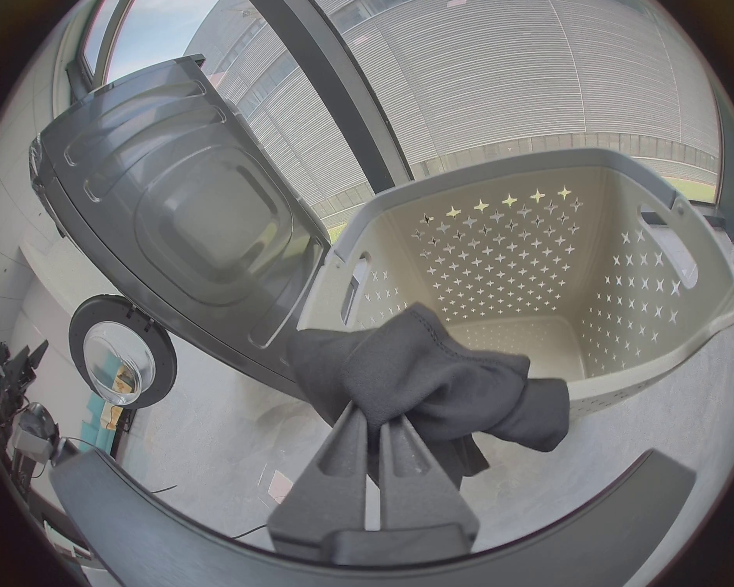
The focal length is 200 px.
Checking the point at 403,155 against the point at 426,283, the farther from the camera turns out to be the point at 403,155.
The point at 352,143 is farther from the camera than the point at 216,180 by 5 inches.
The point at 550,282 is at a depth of 11 inches.
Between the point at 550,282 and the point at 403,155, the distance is 20 inches.
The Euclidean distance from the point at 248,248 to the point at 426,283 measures 14 inches.
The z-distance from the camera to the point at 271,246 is 15 inches.
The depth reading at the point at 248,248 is 14 inches.
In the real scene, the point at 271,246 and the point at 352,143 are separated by 12 inches, point to point.
